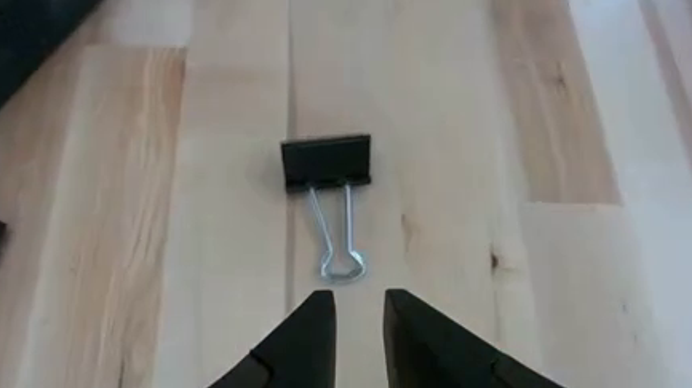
please estimate depth for the spot at 393,292
In centimeters, please. -> 10.5 cm
how far apart the spot at 219,277 and the black binder clip seen at 325,165
In centimeters, please. -> 5.8 cm
Check: the black binder clip seen at 325,165 nearer than 50 cm to camera? Yes or no? -> yes
